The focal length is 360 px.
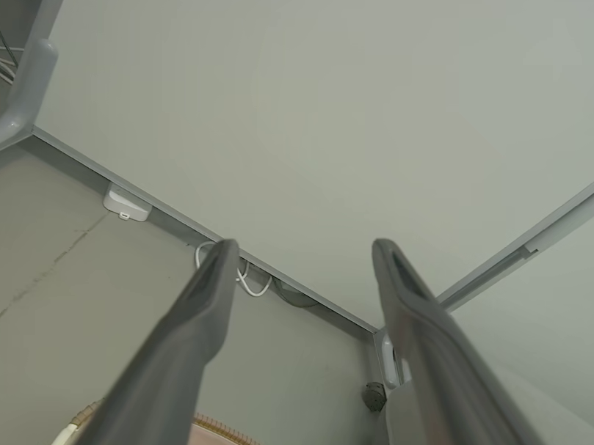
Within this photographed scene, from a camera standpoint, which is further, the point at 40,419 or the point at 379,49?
the point at 379,49

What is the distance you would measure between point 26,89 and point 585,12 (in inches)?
37.61

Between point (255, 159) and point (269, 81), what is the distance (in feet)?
0.50

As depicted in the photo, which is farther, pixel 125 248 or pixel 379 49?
pixel 125 248

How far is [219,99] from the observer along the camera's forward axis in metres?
0.65

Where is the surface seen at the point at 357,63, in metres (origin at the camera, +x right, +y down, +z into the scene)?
(0.103, -0.271, 0.602)

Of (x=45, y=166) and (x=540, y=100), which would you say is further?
(x=45, y=166)

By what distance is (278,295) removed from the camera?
36.35 inches

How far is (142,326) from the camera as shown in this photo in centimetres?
64.2

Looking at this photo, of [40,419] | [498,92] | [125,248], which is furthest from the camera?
[125,248]

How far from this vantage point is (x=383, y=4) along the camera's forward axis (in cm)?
55.2

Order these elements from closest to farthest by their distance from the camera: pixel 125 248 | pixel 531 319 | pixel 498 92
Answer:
pixel 498 92, pixel 125 248, pixel 531 319

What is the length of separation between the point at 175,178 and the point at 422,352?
738 mm

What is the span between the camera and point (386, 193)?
28.74 inches

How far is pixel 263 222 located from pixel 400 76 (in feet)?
1.31

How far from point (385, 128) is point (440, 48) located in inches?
6.21

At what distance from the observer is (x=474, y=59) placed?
0.58 metres

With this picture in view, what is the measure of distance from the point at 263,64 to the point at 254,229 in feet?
1.13

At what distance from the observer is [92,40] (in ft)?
2.00

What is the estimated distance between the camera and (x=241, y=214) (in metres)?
0.78

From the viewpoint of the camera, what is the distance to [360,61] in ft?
1.97

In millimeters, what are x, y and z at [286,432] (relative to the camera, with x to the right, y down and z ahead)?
(-19, 395, 668)

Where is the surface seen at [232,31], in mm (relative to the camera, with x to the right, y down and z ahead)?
(-105, -314, 589)
